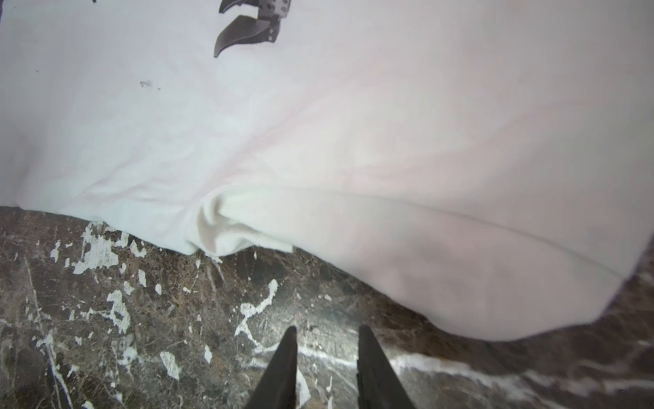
Which of the two, the point at (460, 347) or the point at (371, 22), is further from the camera? Reply in plain English.
The point at (371, 22).

Looking at this photo, is the point at (115, 47) or the point at (304, 48) farther from where the picture was taken? Reply in plain English.
That's the point at (115, 47).

What distance separates the point at (480, 205) from the camera? In m, please. Roughly is fine. Reply in plain English.
The point at (480, 205) sits about 0.11 m away.

dist the point at (304, 48) to the point at (298, 222)? In m, please. Roughly is fine. Reply in plain English.
Straight line: 0.11 m.

The point at (115, 47) and the point at (460, 347): distance? In m, please. Roughly is fine. Reply in plain English.
0.35 m or so.

I want to know how far the point at (301, 393) is from the point at (371, 22). In m, please. Roughly is fine. Reply in plain English.
Around 0.21 m.

What's the range from the camera to the point at (298, 222)? In m, please. Roughly is fine. Reply in plain English.
Around 0.12 m.

Estimate the camera's range to the point at (301, 393). In m, please. Roughly is fine. Reply in plain English.
About 0.14 m from the camera.

